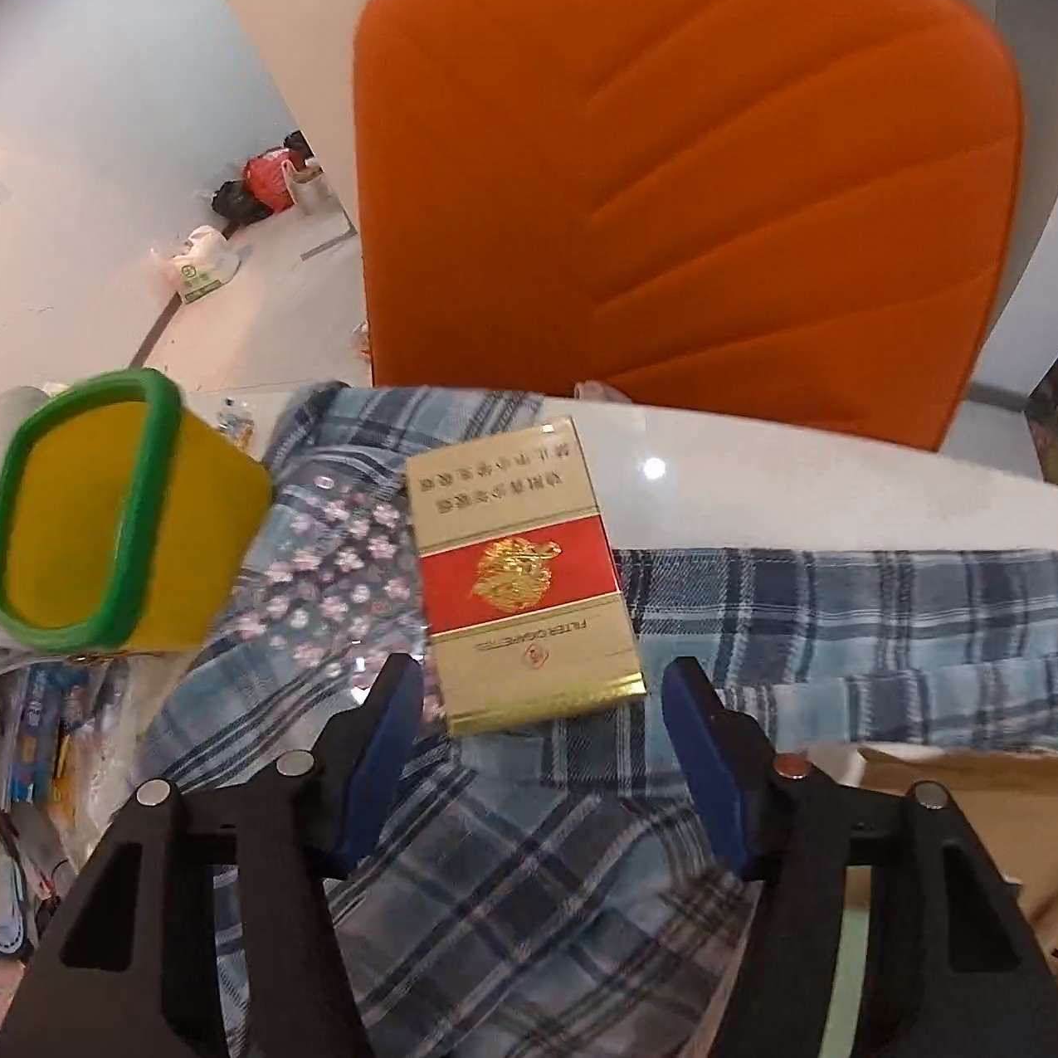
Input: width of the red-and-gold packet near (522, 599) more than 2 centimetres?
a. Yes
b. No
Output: a
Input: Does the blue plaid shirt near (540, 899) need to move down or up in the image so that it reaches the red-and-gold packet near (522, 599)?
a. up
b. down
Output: a
